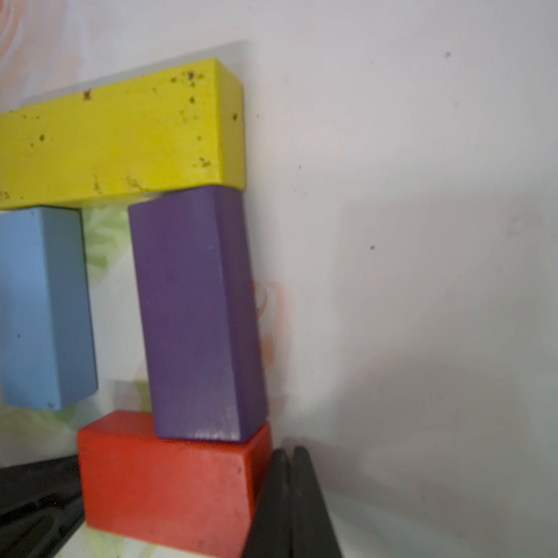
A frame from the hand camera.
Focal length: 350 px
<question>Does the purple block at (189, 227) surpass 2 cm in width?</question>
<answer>yes</answer>
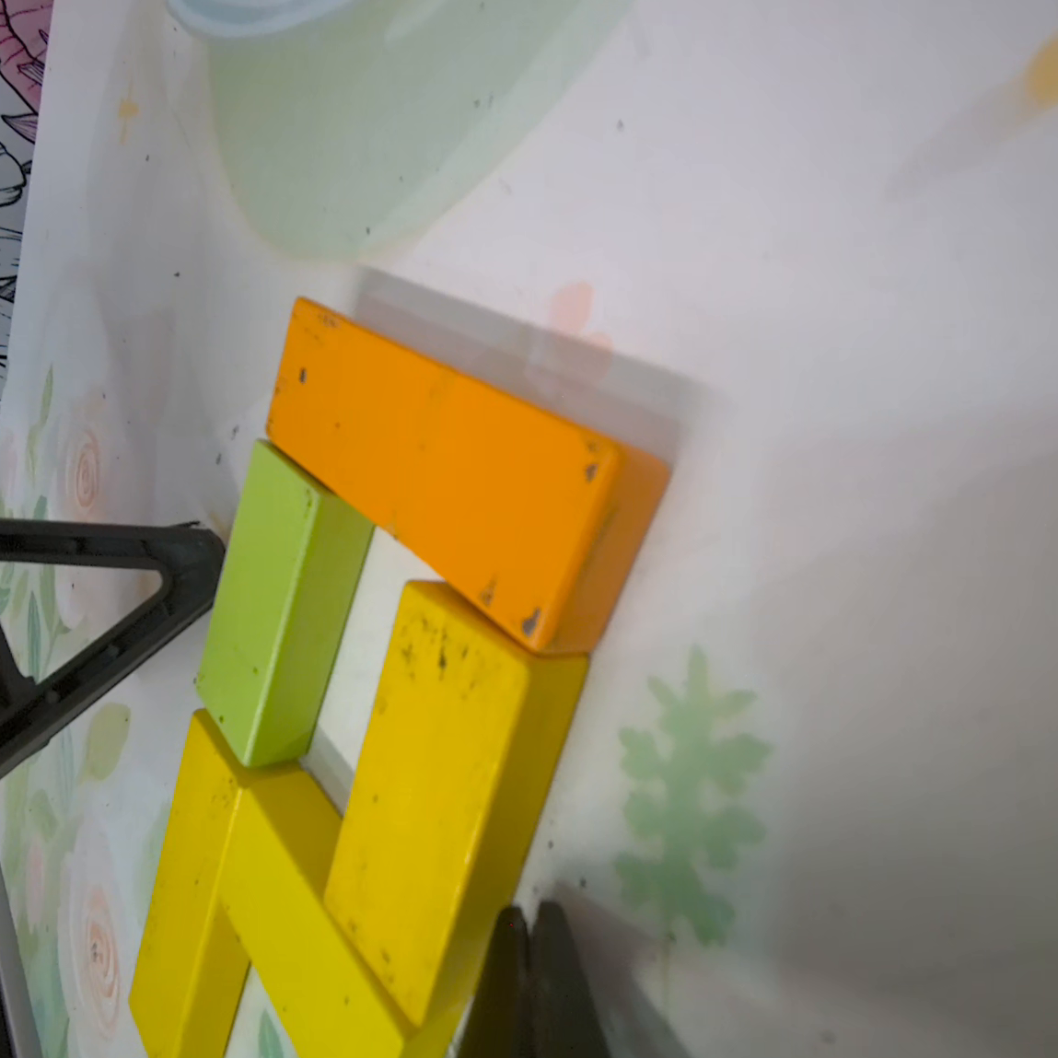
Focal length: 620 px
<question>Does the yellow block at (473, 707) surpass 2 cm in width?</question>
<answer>yes</answer>
